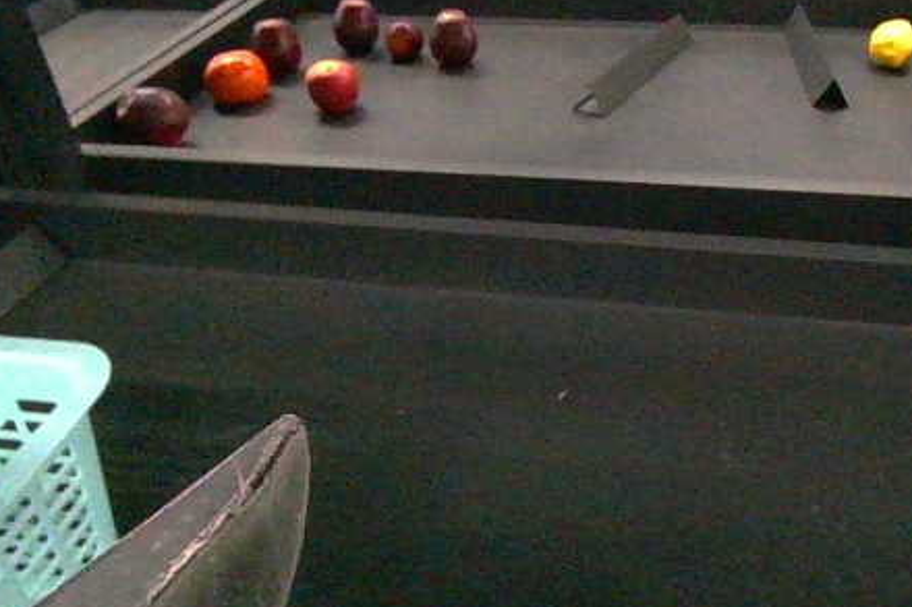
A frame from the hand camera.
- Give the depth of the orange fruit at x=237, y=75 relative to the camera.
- About 120.2 cm.
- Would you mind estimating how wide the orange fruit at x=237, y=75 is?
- Approximately 9.0 cm.
